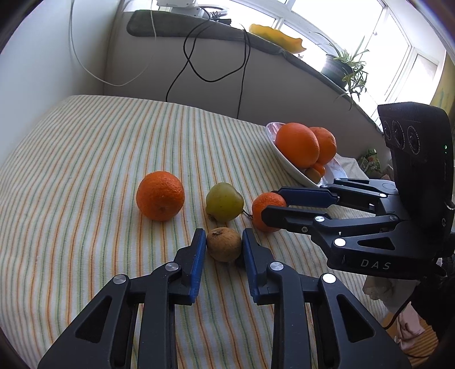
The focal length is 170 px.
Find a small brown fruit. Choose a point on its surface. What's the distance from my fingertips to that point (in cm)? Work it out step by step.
Where the fingertips would meet: pixel (223, 233), depth ≈ 13.1 cm
Small brown fruit: pixel (224, 247), depth ≈ 11.3 cm
Forward = object depth - fingertip depth = 11.3 - 13.1 = -1.8 cm
Right of the fingertips ≈ 0.0 cm
Down from the fingertips ≈ 0.5 cm
Distance = sqrt(forward^2 + right^2 + down^2) = sqrt((-1.8)^2 + 0.0^2 + 0.5^2) = 1.9 cm
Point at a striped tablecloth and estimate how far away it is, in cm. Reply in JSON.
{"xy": [94, 159], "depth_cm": 14.6}
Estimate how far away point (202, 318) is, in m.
0.093
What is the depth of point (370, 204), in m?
0.119
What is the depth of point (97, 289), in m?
0.079
